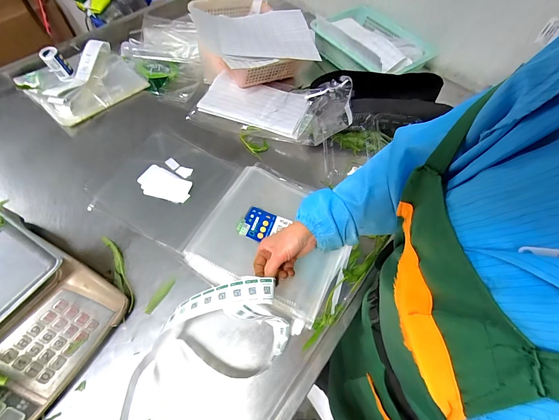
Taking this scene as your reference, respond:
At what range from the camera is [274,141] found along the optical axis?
758mm

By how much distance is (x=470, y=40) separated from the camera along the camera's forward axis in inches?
37.63

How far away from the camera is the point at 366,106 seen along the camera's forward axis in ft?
2.357

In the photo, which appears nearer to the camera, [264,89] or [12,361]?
[12,361]

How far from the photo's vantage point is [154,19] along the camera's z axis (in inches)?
46.31

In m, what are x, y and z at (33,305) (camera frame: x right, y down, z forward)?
(-0.399, 0.155, 0.433)

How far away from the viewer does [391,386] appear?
387mm

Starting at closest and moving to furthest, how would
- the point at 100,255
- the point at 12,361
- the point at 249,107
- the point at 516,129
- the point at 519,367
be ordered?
1. the point at 519,367
2. the point at 516,129
3. the point at 12,361
4. the point at 100,255
5. the point at 249,107

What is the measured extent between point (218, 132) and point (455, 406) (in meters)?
0.770

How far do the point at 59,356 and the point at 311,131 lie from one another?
730 millimetres

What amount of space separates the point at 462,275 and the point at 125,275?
57.8 centimetres

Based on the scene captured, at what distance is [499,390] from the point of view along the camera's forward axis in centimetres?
17.3

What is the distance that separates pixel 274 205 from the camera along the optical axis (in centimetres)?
63.6

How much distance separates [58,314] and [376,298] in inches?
20.60

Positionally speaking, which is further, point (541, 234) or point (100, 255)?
point (100, 255)

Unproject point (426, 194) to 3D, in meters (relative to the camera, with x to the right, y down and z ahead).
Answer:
(0.157, -0.017, 0.286)

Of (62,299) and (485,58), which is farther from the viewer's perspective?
(485,58)

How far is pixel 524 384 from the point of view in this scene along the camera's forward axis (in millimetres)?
161

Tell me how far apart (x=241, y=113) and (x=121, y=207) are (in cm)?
42.3

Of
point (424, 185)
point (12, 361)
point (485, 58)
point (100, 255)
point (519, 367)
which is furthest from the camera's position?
point (485, 58)

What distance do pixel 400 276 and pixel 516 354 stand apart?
13.2 cm

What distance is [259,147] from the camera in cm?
74.6

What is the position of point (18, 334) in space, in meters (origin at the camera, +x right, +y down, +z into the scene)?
(-0.409, 0.194, 0.419)
